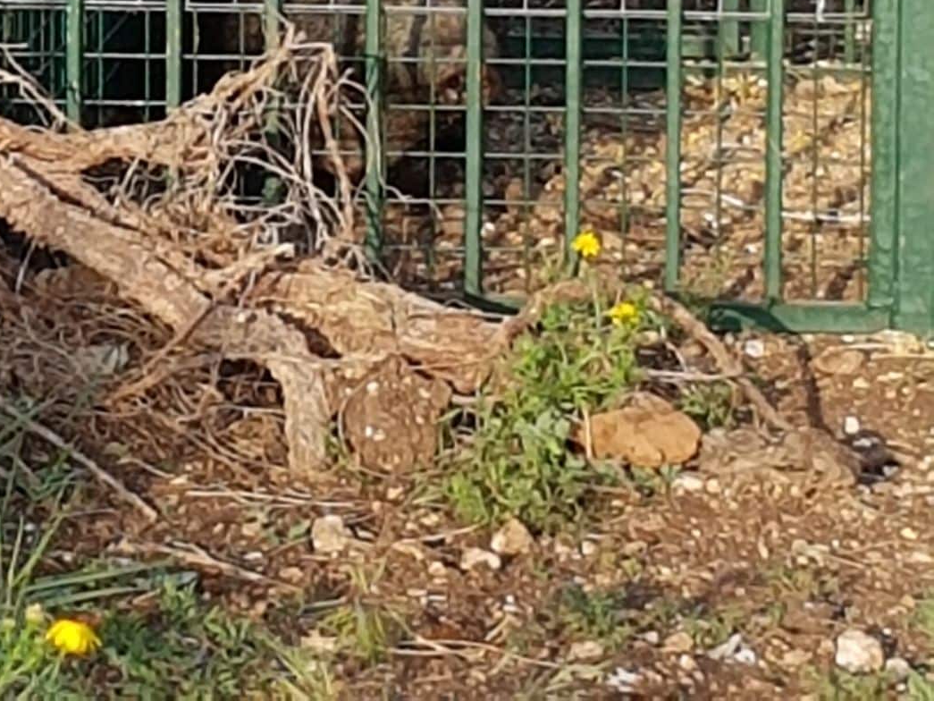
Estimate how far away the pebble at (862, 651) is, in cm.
420.7
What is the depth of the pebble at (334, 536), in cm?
466.0
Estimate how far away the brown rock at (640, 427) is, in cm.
489.1
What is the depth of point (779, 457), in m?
4.891
